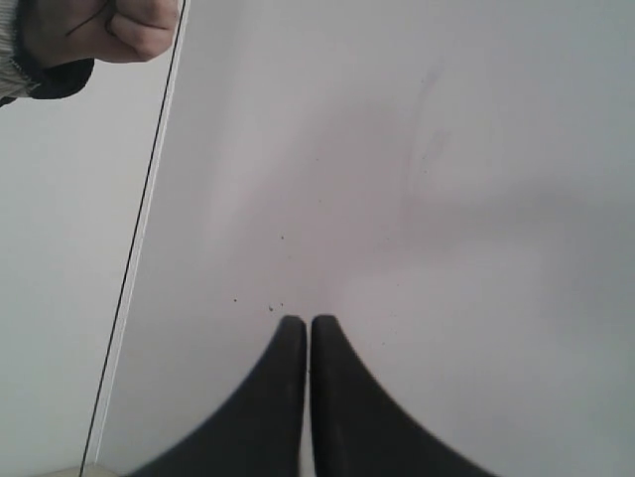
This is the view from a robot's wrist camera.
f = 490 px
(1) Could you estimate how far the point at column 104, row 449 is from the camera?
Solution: 1110 millimetres
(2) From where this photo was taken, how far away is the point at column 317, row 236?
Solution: 948 millimetres
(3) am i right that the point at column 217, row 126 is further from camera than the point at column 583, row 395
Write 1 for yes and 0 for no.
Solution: 1
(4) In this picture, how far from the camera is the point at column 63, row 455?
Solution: 1053 millimetres
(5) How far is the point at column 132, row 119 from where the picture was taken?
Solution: 1103 millimetres
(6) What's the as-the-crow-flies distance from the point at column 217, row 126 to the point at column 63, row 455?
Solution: 784 millimetres
